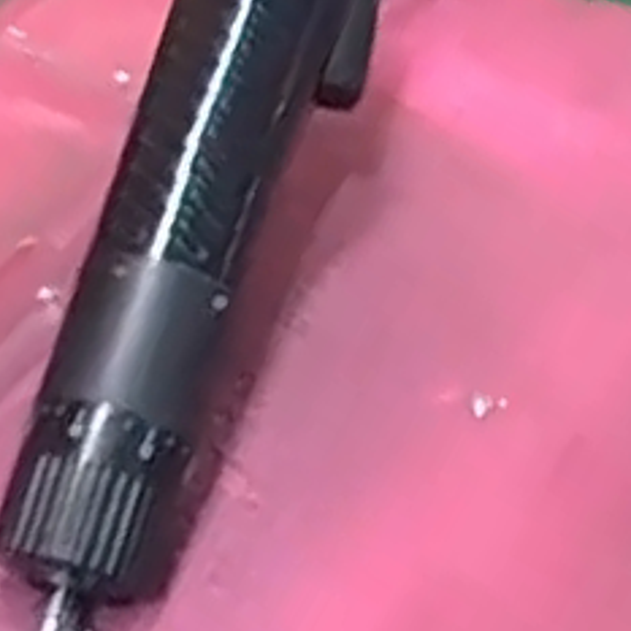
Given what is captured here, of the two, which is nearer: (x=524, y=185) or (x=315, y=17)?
(x=315, y=17)

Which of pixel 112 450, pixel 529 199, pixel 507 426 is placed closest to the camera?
pixel 112 450

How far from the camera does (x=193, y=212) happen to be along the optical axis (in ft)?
1.06

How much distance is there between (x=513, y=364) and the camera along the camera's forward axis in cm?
35.9

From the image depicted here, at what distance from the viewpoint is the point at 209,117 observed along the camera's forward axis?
1.077 ft

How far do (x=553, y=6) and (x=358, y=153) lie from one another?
0.303 feet

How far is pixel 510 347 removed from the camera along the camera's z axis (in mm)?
362

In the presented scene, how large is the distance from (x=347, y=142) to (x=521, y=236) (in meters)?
0.05

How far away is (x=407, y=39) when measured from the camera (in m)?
0.44

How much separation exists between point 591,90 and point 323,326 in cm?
11.7

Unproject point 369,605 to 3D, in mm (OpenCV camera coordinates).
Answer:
(11, 57, 319)

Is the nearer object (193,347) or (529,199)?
(193,347)

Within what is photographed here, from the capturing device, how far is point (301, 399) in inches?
13.96

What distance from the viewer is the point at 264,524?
33.4cm

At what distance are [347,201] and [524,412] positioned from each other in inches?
3.10

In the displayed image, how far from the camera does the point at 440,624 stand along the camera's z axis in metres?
0.32

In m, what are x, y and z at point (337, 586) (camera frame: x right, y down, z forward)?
(0.004, 0.054, 0.323)

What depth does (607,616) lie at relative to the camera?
31.6 centimetres

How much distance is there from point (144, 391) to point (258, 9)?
0.09m

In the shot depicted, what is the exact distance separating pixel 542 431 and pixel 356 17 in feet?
0.33

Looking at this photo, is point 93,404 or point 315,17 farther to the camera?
point 315,17

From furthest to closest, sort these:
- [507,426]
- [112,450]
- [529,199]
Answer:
[529,199], [507,426], [112,450]

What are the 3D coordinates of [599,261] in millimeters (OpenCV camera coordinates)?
(69, -13, 384)
